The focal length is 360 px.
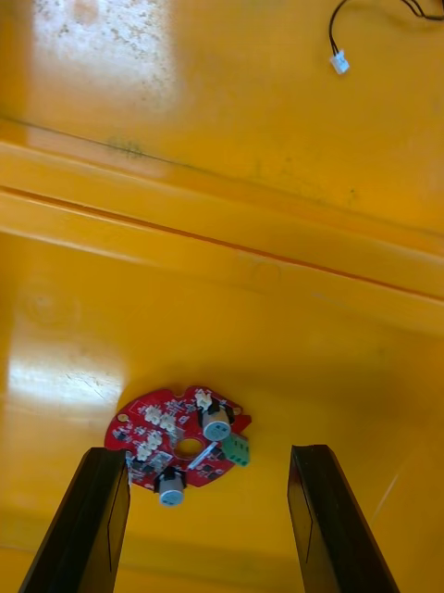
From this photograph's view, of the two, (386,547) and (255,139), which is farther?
(386,547)

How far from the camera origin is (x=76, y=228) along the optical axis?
130 mm

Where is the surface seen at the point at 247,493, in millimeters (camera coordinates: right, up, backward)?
(25, -149, -262)

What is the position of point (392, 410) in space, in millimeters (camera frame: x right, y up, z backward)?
(118, -80, -237)

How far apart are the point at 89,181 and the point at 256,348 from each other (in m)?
0.14

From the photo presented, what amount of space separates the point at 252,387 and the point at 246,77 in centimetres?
17.3

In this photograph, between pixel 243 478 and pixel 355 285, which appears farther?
pixel 243 478

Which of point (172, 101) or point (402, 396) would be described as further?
point (402, 396)

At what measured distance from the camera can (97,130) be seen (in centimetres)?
17.9

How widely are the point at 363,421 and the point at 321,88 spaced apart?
0.20 metres

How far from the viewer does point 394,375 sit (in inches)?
8.97

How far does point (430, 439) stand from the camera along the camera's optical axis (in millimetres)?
236

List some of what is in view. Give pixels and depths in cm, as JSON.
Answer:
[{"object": "board", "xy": [180, 446], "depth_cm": 23.9}, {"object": "white plug", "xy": [339, 60], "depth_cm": 16.2}]

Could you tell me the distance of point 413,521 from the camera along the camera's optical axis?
0.23 metres

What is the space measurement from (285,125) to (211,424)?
165 mm

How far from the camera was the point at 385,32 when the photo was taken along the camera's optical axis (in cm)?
16.4

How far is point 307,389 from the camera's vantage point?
231 mm

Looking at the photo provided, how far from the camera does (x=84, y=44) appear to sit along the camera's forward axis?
16.6 centimetres
